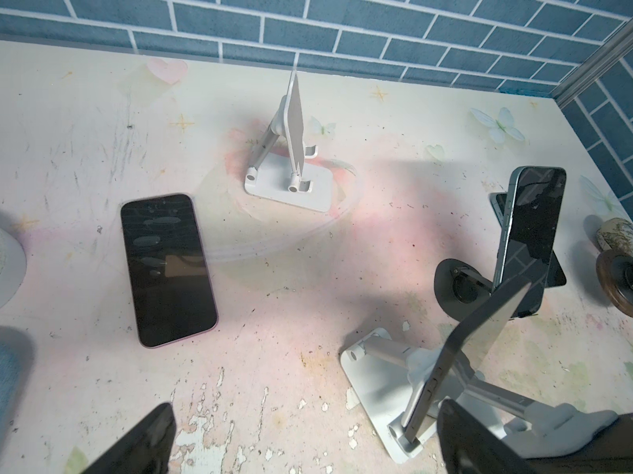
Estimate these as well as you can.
Which side of the phone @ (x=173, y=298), right or left in the image, would need padding to protect it from a sideways knock against the tape roll?
left
In the camera view, is neither 'the gripper is right of the phone' nor 'the phone is left of the gripper' false?
yes
If someone blew on the tape roll from the side facing the middle of the photo, which way would it drift in the image, left or right?
left
